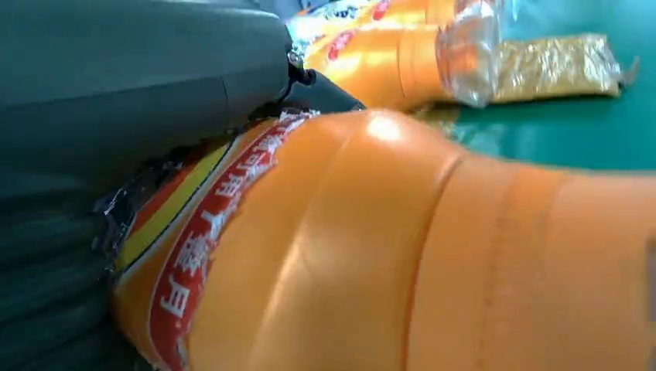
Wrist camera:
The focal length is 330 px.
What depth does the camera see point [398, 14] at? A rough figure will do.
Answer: ~27cm
